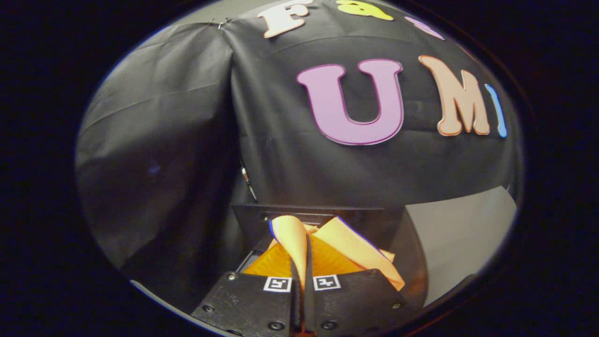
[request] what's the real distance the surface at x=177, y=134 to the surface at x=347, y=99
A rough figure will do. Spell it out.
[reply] forty-five centimetres
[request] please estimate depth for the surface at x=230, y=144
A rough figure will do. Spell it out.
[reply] forty centimetres
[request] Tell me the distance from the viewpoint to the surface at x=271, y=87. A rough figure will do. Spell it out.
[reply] forty centimetres
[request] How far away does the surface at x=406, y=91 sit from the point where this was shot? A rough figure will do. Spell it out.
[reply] twenty-eight centimetres
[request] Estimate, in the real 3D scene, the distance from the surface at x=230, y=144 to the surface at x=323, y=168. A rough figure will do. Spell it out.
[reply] thirty centimetres
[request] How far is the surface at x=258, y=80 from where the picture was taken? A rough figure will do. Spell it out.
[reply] thirty-eight centimetres
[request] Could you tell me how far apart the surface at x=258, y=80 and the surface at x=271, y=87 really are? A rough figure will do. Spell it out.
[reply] five centimetres
